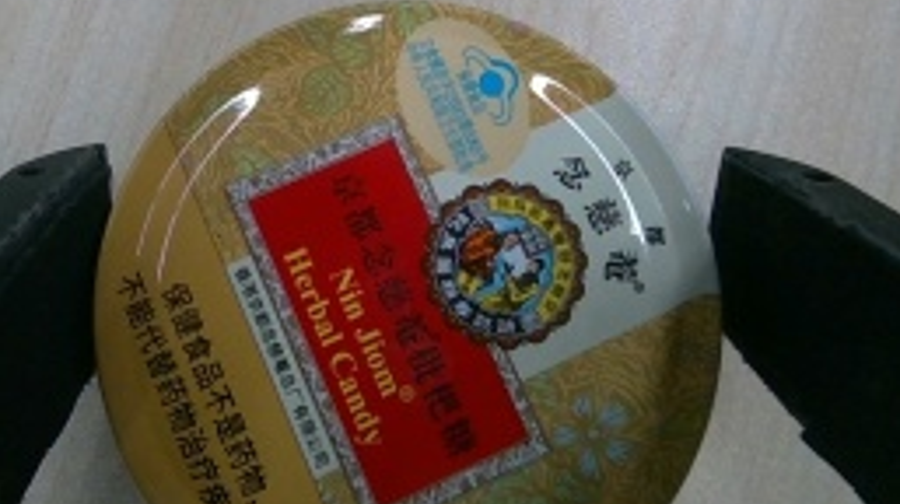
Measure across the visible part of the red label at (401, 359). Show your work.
Physical size ≈ 3.6 cm
Edges: (317, 174), (453, 473)
Size in pixels = √((453 - 317)² + (473 - 174)²) = 328 px
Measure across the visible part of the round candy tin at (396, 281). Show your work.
Physical size ≈ 6.2 cm
Edges: (99, 281), (712, 281)
Size in pixels = 712 - 99 = 613 px
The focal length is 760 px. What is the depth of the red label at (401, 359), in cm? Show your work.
Depth = focal length × physical size / size in pixels = 760 × 3.6 / 328 = 8.3 cm
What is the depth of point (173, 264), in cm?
8.5
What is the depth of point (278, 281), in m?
0.09
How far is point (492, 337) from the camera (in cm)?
8.5
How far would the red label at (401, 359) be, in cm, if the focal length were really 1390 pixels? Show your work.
Depth = focal length × physical size / size in pixels = 1390 × 3.6 / 328 = 15.3 cm
